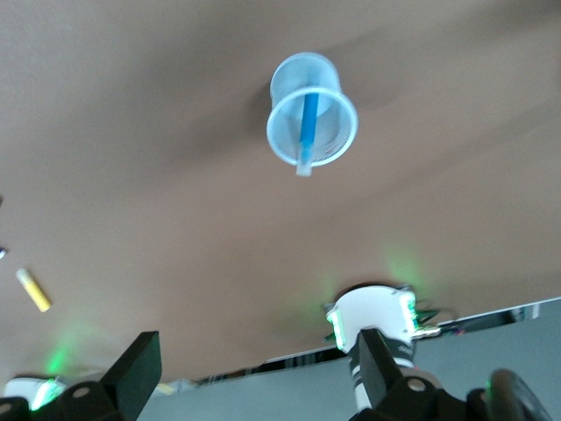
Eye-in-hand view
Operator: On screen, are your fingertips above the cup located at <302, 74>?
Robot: no
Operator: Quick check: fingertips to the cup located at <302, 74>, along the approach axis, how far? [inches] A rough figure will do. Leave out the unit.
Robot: 8
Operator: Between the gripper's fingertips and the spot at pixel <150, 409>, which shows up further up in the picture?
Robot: the gripper's fingertips
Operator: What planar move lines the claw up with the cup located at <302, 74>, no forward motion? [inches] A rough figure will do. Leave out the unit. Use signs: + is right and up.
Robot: (+1, +7)
